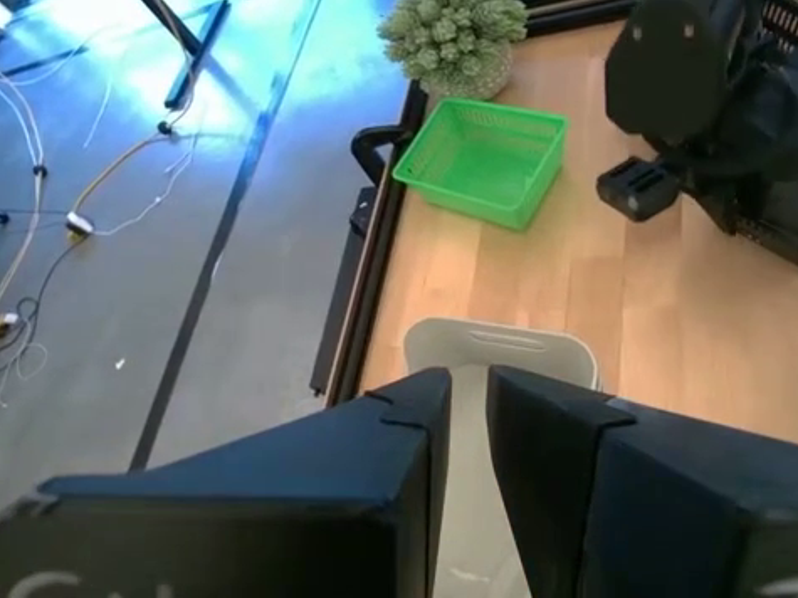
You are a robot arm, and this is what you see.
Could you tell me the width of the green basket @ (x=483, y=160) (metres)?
0.157 metres or so.
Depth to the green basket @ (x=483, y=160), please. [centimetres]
Maybe 62.1 centimetres.
